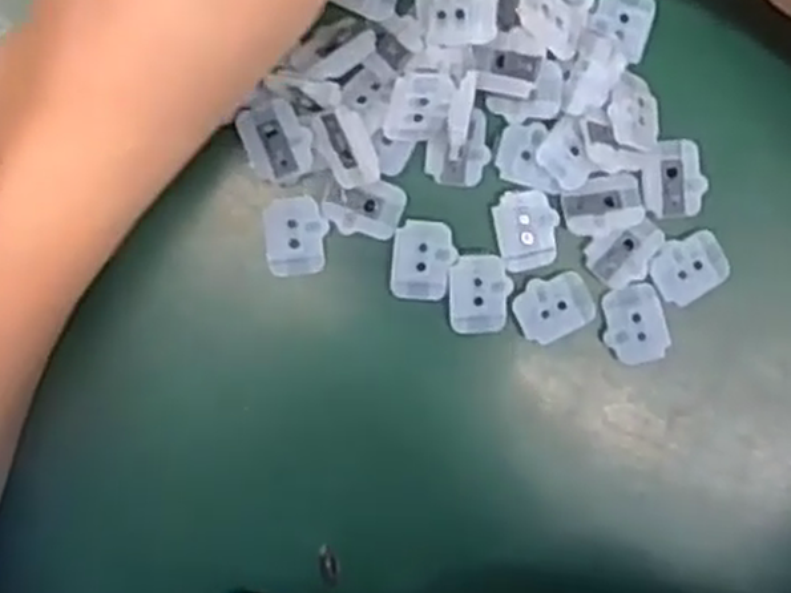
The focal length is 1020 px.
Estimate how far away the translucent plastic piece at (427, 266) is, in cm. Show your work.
Edge pixels: (423, 220), (423, 301)
Physical size ~ 2.2 cm
Size in the image = 301 - 220 = 81 px
Distance = focal length * physical size / size in the image = 1020 * 2.2 / 81 = 27.7 cm
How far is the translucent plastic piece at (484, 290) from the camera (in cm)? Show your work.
Edge pixels: (480, 254), (480, 334)
Physical size ~ 2.2 cm
Size in the image = 334 - 254 = 80 px
Distance = focal length * physical size / size in the image = 1020 * 2.2 / 80 = 28.1 cm
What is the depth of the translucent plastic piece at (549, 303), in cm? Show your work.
Edge pixels: (516, 322), (589, 289)
Physical size ~ 2.2 cm
Size in the image = sqrt((589 - 516)**2 + (322 - 289)**2) = 80 px
Distance = focal length * physical size / size in the image = 1020 * 2.2 / 80 = 28.1 cm
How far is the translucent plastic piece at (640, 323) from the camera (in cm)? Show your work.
Edge pixels: (635, 282), (635, 365)
Physical size ~ 2.3 cm
Size in the image = 365 - 282 = 83 px
Distance = focal length * physical size / size in the image = 1020 * 2.3 / 83 = 28.3 cm
